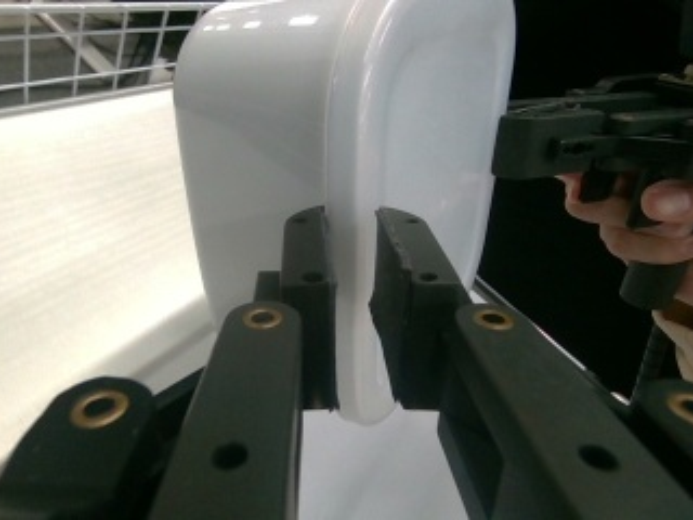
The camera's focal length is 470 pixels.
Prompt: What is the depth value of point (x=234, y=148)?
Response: 14.8 cm

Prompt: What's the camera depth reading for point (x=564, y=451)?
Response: 5.0 cm

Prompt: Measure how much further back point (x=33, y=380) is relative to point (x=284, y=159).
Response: 18.6 cm

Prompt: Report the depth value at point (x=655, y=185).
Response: 19.4 cm

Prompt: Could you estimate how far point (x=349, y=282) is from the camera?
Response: 12.8 cm

